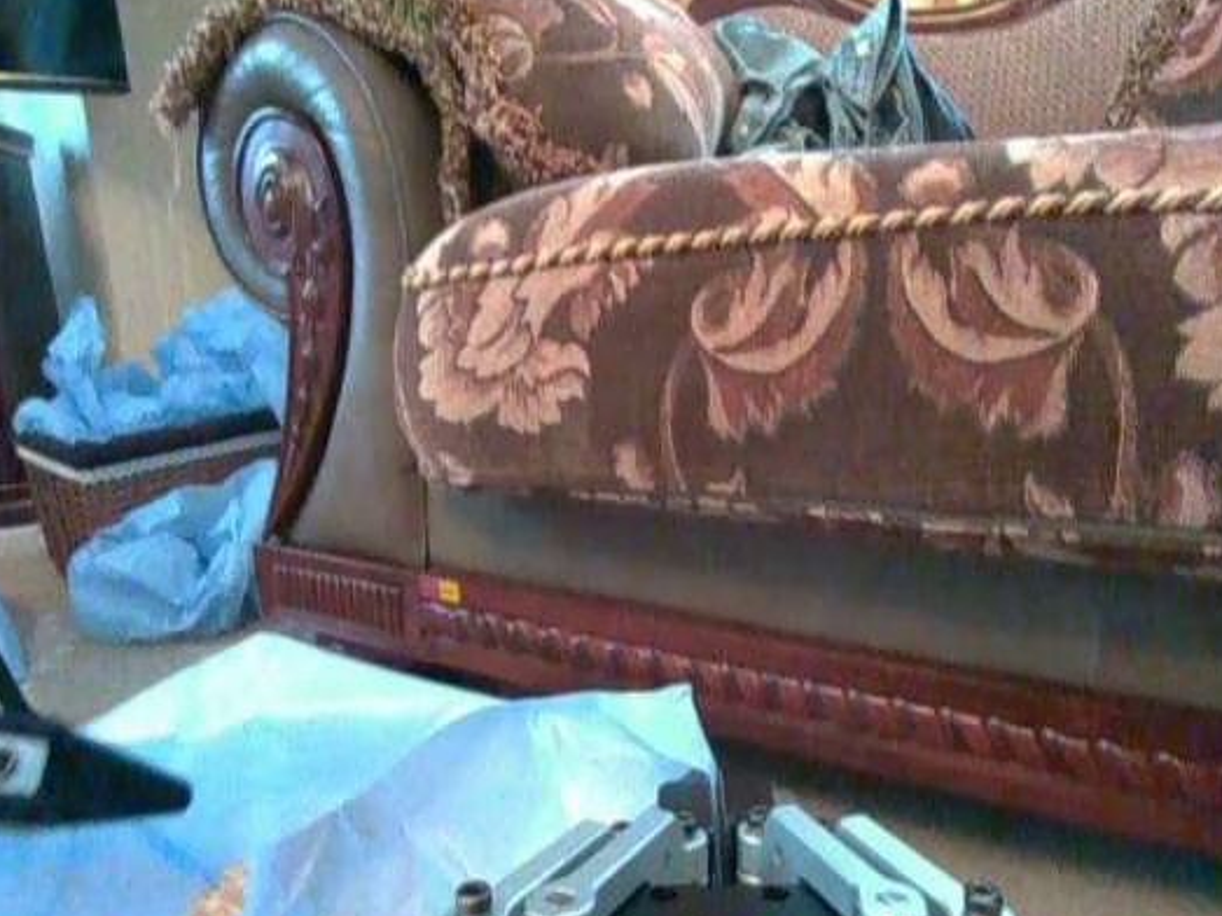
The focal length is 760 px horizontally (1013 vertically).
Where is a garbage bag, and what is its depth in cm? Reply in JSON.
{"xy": [164, 573], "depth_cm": 112.4}
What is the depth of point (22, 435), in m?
1.252
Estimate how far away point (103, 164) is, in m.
1.945
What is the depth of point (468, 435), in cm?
69.5
